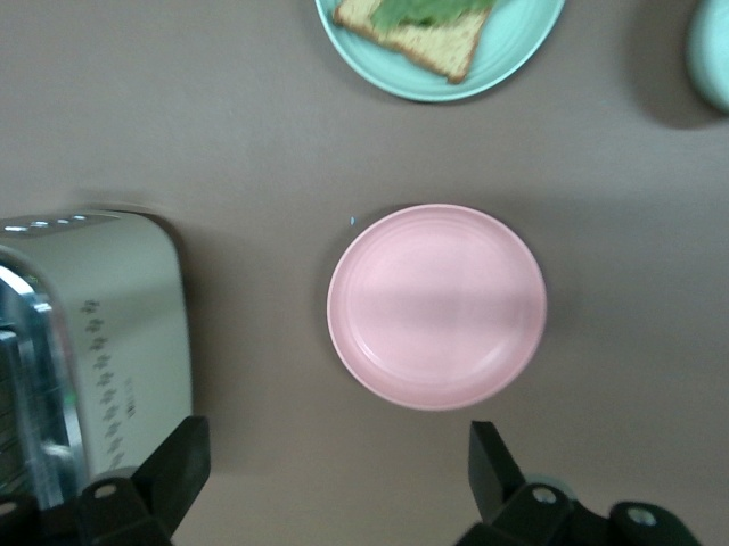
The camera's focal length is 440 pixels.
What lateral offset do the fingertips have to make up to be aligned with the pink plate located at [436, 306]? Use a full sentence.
With respect to the gripper tips, the lateral displacement of the pink plate located at [436, 306] is 76 mm right.
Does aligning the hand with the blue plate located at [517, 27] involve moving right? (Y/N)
Y
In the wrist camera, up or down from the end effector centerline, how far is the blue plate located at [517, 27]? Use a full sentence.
On the wrist cam picture, the blue plate located at [517, 27] is away from where the fingers aim, vertically, by 248 mm up.
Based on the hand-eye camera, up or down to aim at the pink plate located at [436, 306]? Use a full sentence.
In this camera frame, the fingers aim at the pink plate located at [436, 306] once they move up.
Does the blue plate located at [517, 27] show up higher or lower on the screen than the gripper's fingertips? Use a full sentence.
The blue plate located at [517, 27] is higher in the photo.
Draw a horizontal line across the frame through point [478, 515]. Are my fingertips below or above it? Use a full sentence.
In the frame, the fingertips are above point [478, 515].
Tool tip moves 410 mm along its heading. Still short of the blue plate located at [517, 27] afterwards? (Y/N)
N
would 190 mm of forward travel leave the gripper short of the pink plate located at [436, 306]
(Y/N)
Y
